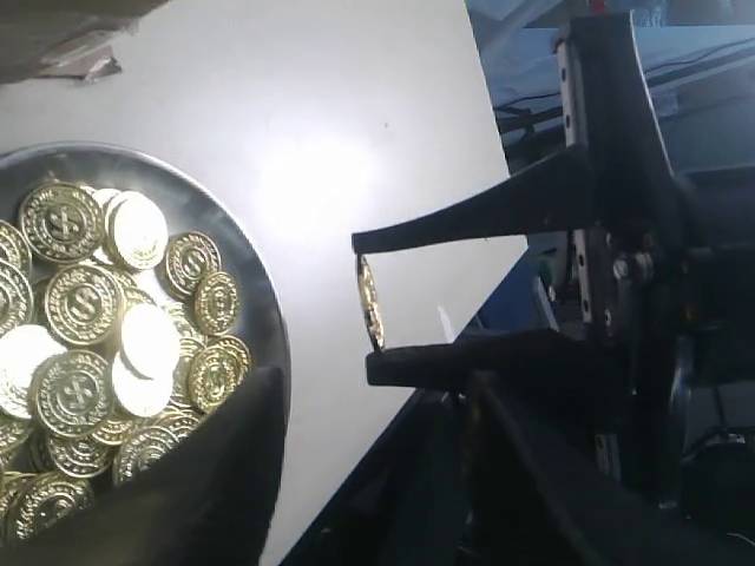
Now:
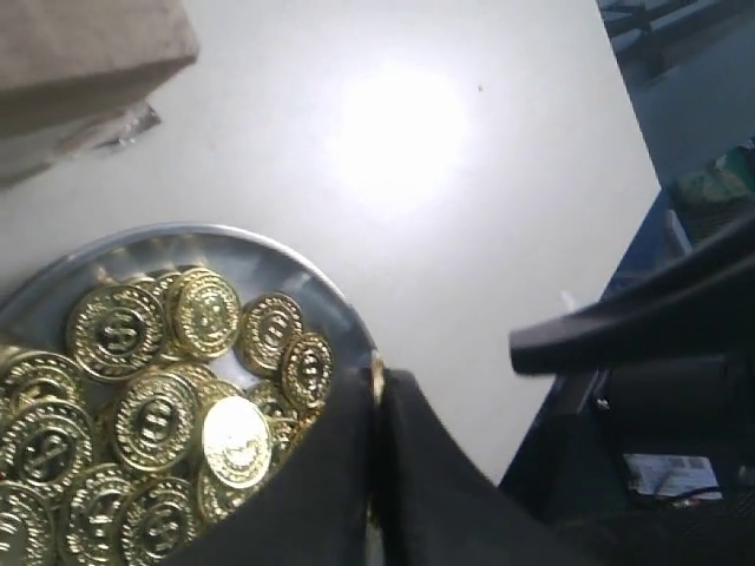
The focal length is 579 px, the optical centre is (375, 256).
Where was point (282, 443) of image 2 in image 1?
[187, 357]
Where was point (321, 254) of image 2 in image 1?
[238, 215]
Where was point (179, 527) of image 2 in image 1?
[92, 395]
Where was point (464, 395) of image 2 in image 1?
[346, 369]
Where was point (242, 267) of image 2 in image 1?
[172, 203]
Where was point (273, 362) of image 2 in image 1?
[188, 288]
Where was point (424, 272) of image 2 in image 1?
[323, 257]
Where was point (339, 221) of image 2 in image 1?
[256, 193]
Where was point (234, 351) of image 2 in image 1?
[156, 272]
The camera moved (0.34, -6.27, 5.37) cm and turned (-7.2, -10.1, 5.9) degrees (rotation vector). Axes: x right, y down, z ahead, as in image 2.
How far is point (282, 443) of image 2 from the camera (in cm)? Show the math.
Same point in image 1: (187, 357)
Lens distortion: small
Corrected for the turn = (187, 357) rotated by (7.2, 10.1, -5.9) degrees = (304, 293)
Disparity in y = 293 - 443 = -150 px
Pixels from centre = 293 - 256 = 37 px
Depth = (focal length * move down - pixels from centre * move ahead) / disparity = (579 * (-6.27) - 37 * 5.37) / (-150) = (-3630.33 - 198.69) / (-150) = -3829.02 / (-150) = 25.5 cm
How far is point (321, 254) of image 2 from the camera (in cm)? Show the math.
Same point in image 1: (238, 215)
Lens distortion: small
Corrected for the turn = (238, 215) rotated by (7.2, 10.1, -5.9) degrees = (334, 152)
Disparity in y = 152 - 254 = -102 px
Pixels from centre = 152 - 256 = -104 px
Depth = (focal length * move down - pixels from centre * move ahead) / disparity = (579 * (-6.27) - (-104) * 5.37) / (-102) = (-3630.33 - (-558.48)) / (-102) = -3071.85 / (-102) = 30.1 cm
